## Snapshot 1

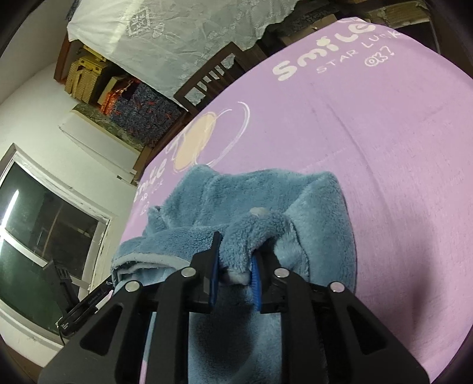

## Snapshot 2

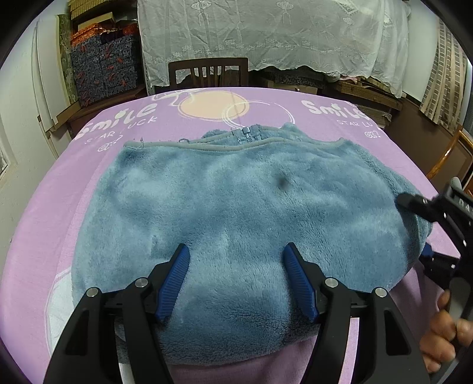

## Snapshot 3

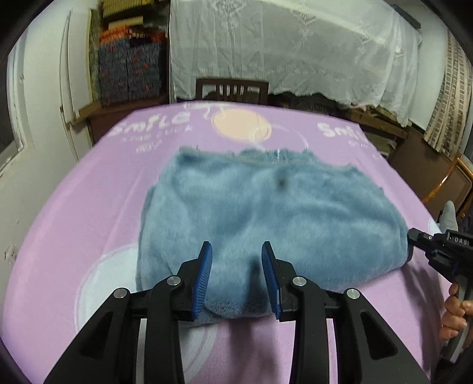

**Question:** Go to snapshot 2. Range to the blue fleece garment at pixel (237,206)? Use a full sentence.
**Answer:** The estimated depth of the blue fleece garment at pixel (237,206) from the camera is 5.1 in.

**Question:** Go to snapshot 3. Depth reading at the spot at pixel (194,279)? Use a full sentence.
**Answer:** The spot at pixel (194,279) is at a depth of 3.1 in.

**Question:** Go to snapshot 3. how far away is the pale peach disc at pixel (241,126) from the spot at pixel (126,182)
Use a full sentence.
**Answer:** The direct distance between the spot at pixel (126,182) and the pale peach disc at pixel (241,126) works out to 12.3 in.

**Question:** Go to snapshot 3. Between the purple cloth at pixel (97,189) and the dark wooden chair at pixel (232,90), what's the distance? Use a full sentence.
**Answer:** As the crow flies, the purple cloth at pixel (97,189) to the dark wooden chair at pixel (232,90) is 29.5 in.

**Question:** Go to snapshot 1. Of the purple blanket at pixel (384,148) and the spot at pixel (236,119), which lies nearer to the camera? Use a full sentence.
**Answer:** When the purple blanket at pixel (384,148) and the spot at pixel (236,119) are compared by distance to the camera, the closer is the purple blanket at pixel (384,148).

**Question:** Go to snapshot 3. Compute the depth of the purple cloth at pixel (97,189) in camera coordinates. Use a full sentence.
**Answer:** The distance from the camera to the purple cloth at pixel (97,189) is 9.2 in.

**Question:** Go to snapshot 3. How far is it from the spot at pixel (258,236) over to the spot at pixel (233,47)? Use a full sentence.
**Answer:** From the spot at pixel (258,236) to the spot at pixel (233,47) it is 40.0 in.

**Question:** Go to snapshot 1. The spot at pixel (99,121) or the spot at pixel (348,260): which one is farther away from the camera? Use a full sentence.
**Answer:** Of the spot at pixel (99,121) and the spot at pixel (348,260), the one with the larger depth is the spot at pixel (99,121).

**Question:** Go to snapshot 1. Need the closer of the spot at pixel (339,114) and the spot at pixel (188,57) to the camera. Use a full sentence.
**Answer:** Between the spot at pixel (339,114) and the spot at pixel (188,57), the one more in the foreground is the spot at pixel (339,114).

